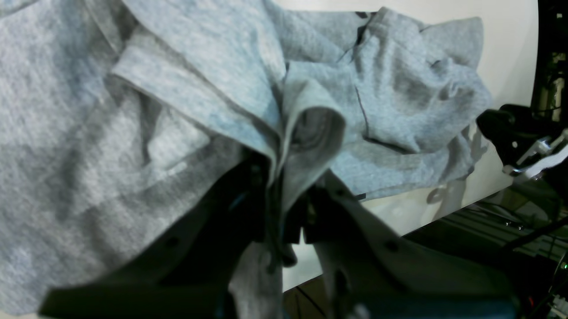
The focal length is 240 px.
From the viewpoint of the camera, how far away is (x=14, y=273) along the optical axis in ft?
0.444

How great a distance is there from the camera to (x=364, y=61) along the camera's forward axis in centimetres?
19.1

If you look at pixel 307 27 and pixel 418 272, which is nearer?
pixel 418 272

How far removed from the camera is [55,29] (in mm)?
121

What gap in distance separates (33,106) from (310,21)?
176 millimetres

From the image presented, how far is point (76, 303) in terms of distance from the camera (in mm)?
38

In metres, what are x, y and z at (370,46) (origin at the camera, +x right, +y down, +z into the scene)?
(0.065, -0.092, 0.189)

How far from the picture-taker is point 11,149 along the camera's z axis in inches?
4.79

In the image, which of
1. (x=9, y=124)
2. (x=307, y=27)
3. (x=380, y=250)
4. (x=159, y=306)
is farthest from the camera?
(x=307, y=27)

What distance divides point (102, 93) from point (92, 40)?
3.3 centimetres

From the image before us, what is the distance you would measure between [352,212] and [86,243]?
15.3cm

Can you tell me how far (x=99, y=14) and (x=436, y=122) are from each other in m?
0.269

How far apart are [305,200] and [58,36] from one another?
0.498ft

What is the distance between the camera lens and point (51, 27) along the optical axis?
12.0cm

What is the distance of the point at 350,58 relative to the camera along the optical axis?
0.630 feet

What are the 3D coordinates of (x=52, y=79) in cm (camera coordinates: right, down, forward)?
(-12.3, -4.3, 12.3)

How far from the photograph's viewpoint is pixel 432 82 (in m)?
0.209

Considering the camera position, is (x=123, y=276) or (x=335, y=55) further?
(x=335, y=55)

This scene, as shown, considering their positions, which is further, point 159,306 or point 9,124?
point 9,124

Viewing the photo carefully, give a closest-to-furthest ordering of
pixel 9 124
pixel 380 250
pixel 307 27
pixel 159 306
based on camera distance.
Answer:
pixel 159 306, pixel 380 250, pixel 9 124, pixel 307 27

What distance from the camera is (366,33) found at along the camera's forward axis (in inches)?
7.45

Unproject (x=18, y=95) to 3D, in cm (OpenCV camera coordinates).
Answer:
(-13.7, -3.4, 11.9)

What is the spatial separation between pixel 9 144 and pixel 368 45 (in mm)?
233
